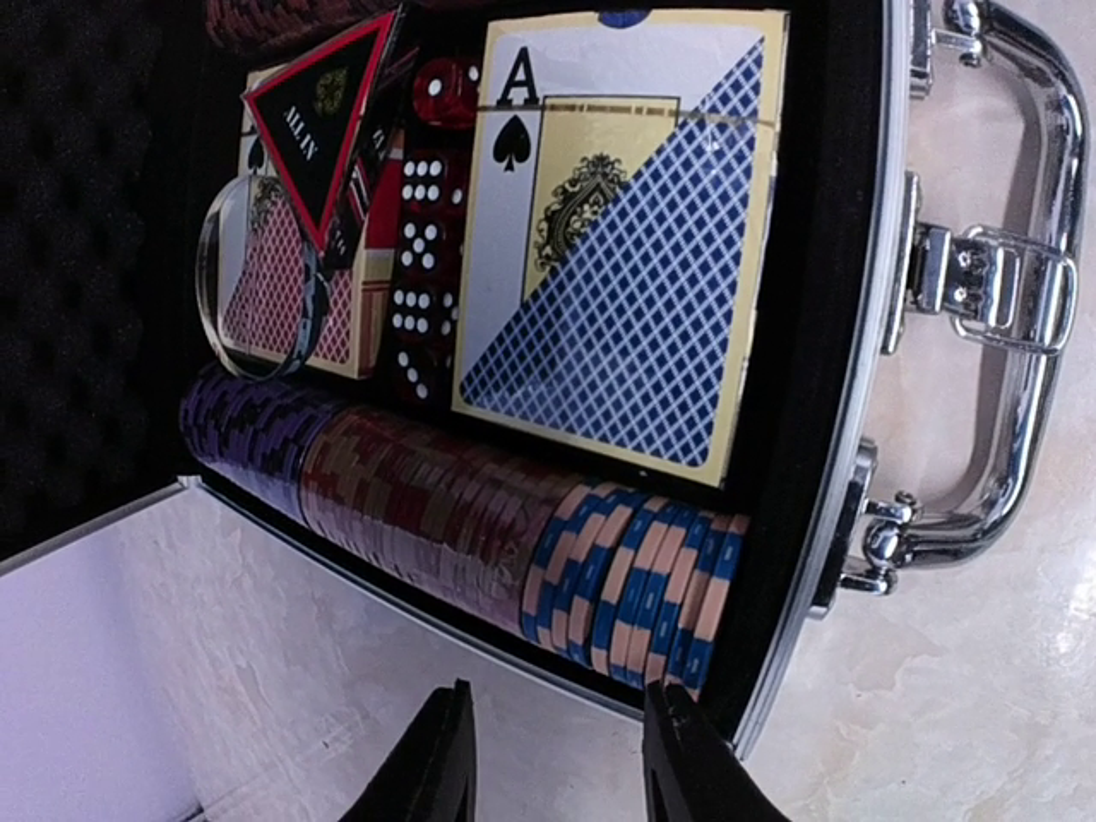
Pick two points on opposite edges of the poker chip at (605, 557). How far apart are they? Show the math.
Real size ~ 3.4 cm
Edge pixels: (572, 656), (628, 492)
Size in pixels = sqrt((628 - 572)**2 + (656 - 492)**2) = 173 px
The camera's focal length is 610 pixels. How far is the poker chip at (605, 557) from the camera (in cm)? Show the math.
Distance from the camera = focal length * real size / size in pixels = 610 * 3.4 / 173 = 12.0 cm
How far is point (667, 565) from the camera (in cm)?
10.4
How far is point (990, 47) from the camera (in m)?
0.071
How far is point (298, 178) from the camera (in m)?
0.138
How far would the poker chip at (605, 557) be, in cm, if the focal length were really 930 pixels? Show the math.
Distance from the camera = focal length * real size / size in pixels = 930 * 3.4 / 173 = 18.3 cm
